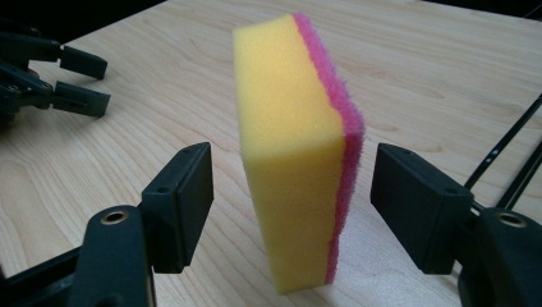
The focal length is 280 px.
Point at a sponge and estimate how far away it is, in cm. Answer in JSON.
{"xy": [298, 113], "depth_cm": 6.8}
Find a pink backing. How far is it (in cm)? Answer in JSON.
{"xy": [335, 87], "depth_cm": 7.2}
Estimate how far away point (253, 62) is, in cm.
8.7
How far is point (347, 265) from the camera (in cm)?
14.8
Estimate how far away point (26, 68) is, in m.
0.26
